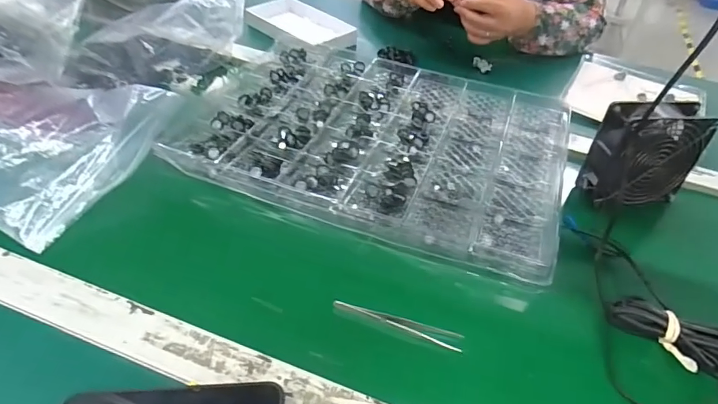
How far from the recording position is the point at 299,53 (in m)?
0.682

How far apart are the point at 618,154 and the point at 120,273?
1.861ft

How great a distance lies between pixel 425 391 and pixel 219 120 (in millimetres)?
467

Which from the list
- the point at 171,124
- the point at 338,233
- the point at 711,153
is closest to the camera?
the point at 338,233

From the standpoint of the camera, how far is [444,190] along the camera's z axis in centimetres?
50.4

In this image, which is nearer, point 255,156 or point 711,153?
point 255,156

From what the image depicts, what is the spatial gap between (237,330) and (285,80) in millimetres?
358

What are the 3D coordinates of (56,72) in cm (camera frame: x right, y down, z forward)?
(-38.3, -16.7, 61.6)

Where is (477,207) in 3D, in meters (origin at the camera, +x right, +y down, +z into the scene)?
(0.128, 0.006, 0.479)

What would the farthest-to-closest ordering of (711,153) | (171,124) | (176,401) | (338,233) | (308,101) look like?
(711,153)
(308,101)
(171,124)
(338,233)
(176,401)

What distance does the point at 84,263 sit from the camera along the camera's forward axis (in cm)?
50.1

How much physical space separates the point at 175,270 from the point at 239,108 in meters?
0.214

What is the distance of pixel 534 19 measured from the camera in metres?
0.715

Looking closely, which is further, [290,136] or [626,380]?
[290,136]

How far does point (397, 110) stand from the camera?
597 millimetres

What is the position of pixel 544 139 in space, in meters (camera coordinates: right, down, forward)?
(0.245, -0.083, 0.575)

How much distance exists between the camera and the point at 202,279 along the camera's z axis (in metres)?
0.610

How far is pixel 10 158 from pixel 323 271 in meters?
0.383

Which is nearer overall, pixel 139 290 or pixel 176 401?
pixel 176 401

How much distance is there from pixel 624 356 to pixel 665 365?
0.034m

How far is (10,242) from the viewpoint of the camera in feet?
1.495

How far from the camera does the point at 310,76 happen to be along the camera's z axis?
0.654 metres

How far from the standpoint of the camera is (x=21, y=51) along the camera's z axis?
0.614m
